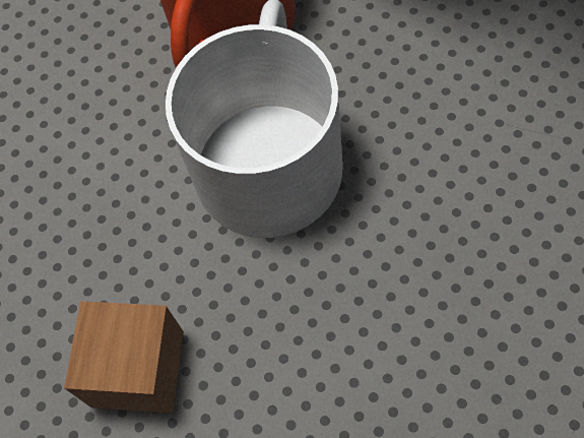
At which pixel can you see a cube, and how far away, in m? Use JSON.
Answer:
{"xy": [125, 357], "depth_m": 0.418}

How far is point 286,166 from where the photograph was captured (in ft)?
1.364

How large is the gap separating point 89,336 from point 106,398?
3.3cm

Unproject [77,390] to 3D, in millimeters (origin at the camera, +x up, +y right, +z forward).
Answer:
(-83, -104, 417)

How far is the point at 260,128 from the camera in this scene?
1.679ft

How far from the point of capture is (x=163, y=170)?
51.0 cm

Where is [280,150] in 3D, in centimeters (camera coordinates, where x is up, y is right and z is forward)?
(4.0, -0.7, 50.4)

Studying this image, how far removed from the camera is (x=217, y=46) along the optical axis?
1.489 ft

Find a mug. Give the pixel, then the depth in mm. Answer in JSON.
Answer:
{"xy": [258, 123], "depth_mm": 513}

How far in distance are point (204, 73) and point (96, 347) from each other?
15.6 cm

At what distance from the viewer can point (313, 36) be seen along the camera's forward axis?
54.1 centimetres

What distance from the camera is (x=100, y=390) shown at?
413 millimetres

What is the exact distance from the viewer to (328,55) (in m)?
0.534

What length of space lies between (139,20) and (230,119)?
0.332 ft

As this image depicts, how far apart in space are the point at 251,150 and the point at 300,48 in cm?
7.9

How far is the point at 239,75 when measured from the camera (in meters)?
0.484
